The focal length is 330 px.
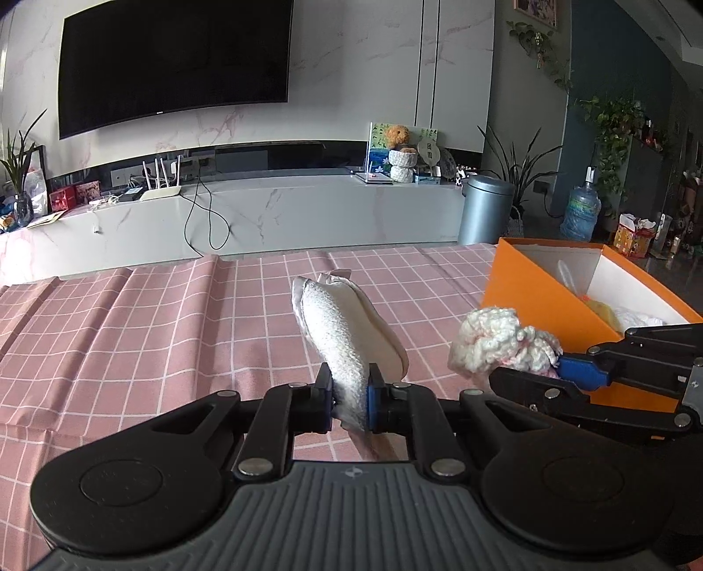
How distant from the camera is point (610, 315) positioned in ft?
0.92

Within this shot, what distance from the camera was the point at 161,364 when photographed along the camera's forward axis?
301 mm

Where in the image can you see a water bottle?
(580, 213)

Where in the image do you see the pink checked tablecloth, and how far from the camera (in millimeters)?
[154,334], 342 millimeters

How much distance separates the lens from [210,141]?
1406mm

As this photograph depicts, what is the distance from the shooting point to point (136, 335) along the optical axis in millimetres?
336

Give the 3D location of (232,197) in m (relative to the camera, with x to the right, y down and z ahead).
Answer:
(-0.535, -0.423, 1.346)

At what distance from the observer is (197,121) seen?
1.33m

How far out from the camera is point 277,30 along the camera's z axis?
110.9 cm

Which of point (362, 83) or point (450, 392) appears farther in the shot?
point (362, 83)

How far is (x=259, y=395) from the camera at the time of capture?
28.4cm

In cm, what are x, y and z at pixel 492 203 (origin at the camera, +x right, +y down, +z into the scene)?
(67.7, -43.6, 145.7)

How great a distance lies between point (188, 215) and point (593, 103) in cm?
271.2

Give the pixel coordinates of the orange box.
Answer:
(527, 299)

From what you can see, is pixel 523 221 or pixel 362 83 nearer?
pixel 362 83

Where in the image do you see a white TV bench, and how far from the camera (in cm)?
(281, 211), 144.6 cm

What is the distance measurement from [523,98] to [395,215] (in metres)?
1.29

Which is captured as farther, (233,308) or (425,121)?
(425,121)

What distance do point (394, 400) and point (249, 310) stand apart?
326 millimetres

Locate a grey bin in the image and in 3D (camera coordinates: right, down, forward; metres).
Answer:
(486, 209), at (0.652, -0.410, 1.485)

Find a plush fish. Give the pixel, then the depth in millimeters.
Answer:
(338, 325), 142 millimeters

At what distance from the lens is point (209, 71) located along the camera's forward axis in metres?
1.13

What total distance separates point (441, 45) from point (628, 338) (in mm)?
1930
